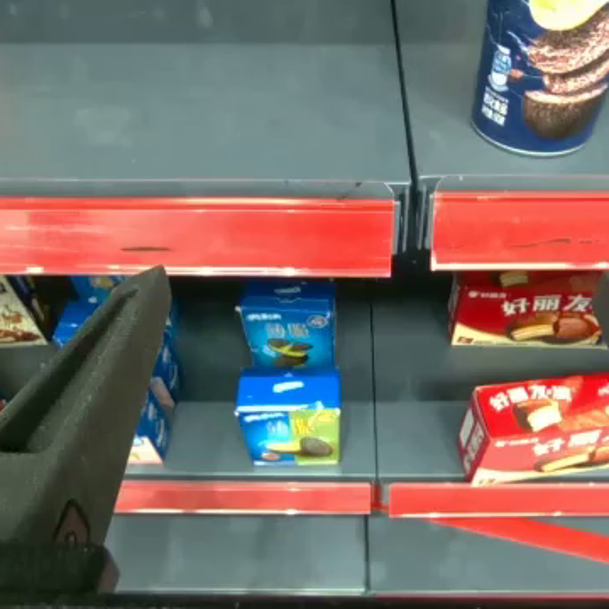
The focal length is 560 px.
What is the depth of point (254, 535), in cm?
77.4
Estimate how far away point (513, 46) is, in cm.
26.1
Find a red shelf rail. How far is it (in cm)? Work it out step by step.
Position in the image: (230, 235)
Opposite edges: (101, 199), (101, 273)
Apparent span = 273 − 199 = 74 px
True span ≈ 4.1 cm
Depth = focal length × true span / apparent span = 560 × 4.1 / 74 = 31.0 cm
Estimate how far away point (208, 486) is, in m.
0.616
